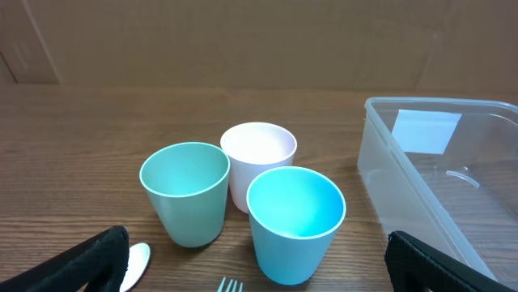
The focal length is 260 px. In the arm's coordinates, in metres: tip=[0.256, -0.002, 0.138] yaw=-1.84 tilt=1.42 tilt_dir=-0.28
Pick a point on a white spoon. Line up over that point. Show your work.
White spoon: pixel (139, 251)
Where the gripper would land: below the picture
Gap right in the picture ≈ -0.109 m
Gap up in the picture ≈ 0.089 m
Picture right, in the arm's axes = (cos(yaw), sin(yaw)) = (cos(-1.84), sin(-1.84)) = (-0.266, -0.964)
Picture up, in the arm's axes = (-sin(yaw), cos(yaw)) = (0.964, -0.266)
Move = gap right × picture right + gap up × picture up = -0.109 × (-0.266, -0.964) + 0.089 × (0.964, -0.266) = (0.115, 0.081) m
Goal = tip + move = (0.256, -0.002) + (0.115, 0.081) = (0.371, 0.079) m
Length of the move = √(0.115² + 0.081²) = 0.141 m
Already lined up (within 0.02 m)? 0.141 ≥ 0.02, so no
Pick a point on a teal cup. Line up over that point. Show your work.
Teal cup: pixel (184, 171)
Where the gripper would land: below the picture
Gap right in the picture ≈ -0.076 m
Gap up in the picture ≈ 0.153 m
Picture right, in the arm's axes = (cos(yaw), sin(yaw)) = (cos(-1.84), sin(-1.84)) = (-0.266, -0.964)
Picture up, in the arm's axes = (-sin(yaw), cos(yaw)) = (0.964, -0.266)
Move = gap right × picture right + gap up × picture up = -0.076 × (-0.266, -0.964) + 0.153 × (0.964, -0.266) = (0.168, 0.033) m
Goal = tip + move = (0.256, -0.002) + (0.168, 0.033) = (0.424, 0.031) m
Length of the move = √(0.168² + 0.033²) = 0.171 m
Already lined up (within 0.02 m)? 0.171 ≥ 0.02, so no
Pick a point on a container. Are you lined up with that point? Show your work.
Container: pixel (438, 159)
Where the gripper would land: below the picture
Gap right in the picture ≈ 0.256 m
Gap up in the picture ≈ 0.234 m
Picture right, in the arm's axes = (cos(yaw), sin(yaw)) = (cos(-1.84), sin(-1.84)) = (-0.266, -0.964)
Picture up, in the arm's axes = (-sin(yaw), cos(yaw)) = (0.964, -0.266)
Move = gap right × picture right + gap up × picture up = 0.256 × (-0.266, -0.964) + 0.234 × (0.964, -0.266) = (0.157, -0.309) m
Goal = tip + move = (0.256, -0.002) + (0.157, -0.309) = (0.413, -0.311) m
Length of the move = √(0.157² + (-0.309)²) = 0.347 m
Lined up (within 0.02 m)? 0.347 ≥ 0.02, so no
